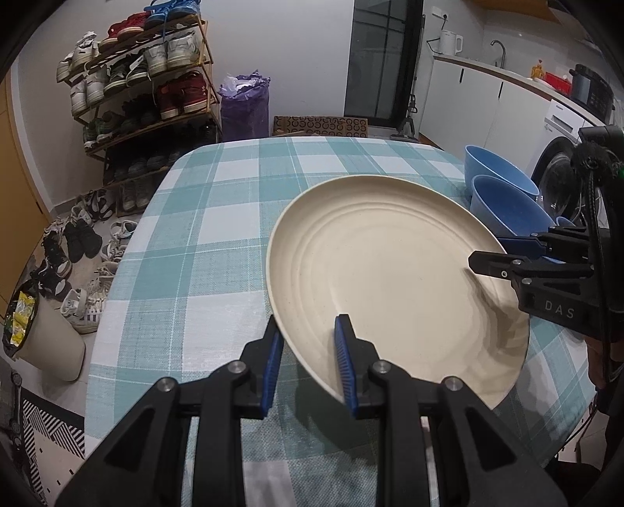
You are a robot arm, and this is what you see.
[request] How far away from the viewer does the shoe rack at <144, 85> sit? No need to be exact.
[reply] Looks like 639 mm.
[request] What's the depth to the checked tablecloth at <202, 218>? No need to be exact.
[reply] 287 mm from the camera.
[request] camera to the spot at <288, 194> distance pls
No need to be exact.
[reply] Approximately 329 mm.
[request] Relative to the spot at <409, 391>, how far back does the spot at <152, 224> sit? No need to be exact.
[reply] That's about 217 mm.
